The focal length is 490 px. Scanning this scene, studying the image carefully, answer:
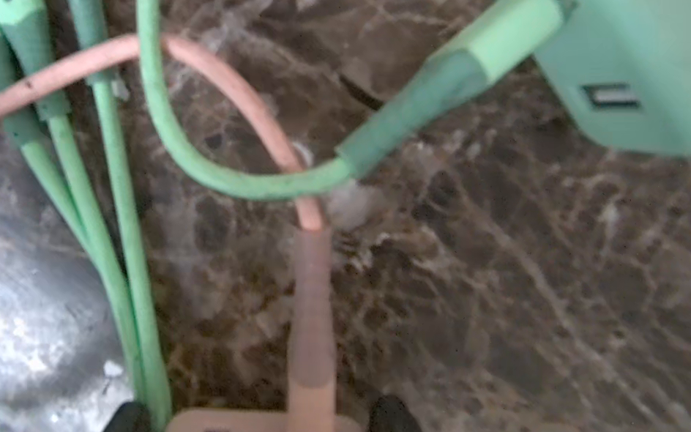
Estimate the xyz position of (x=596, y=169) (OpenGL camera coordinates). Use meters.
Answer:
(0.048, 0.010, -0.106)

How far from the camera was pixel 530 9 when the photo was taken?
0.074 m

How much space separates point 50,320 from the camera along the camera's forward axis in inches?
3.87

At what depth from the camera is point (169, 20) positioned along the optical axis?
0.087 metres

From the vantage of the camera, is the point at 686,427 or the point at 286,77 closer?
the point at 286,77

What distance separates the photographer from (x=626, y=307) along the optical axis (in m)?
0.114

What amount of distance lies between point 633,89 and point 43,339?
0.378ft

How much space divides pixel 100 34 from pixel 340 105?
0.047m

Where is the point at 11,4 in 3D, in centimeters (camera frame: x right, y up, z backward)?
(-6.1, 3.6, -7.7)

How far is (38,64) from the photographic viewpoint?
0.267 ft

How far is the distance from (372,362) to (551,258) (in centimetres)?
4.1

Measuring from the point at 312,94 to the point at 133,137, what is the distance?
36 mm

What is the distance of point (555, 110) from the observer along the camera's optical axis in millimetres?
102

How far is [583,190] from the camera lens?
4.20 inches

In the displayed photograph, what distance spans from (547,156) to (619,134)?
0.017 meters

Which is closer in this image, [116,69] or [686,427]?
[116,69]

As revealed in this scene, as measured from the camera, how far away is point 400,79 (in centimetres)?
9.6

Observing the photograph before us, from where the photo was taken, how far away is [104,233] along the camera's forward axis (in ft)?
0.303

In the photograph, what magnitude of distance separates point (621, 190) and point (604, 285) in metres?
0.018

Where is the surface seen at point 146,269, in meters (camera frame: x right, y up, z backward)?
(-0.040, -0.010, -0.095)
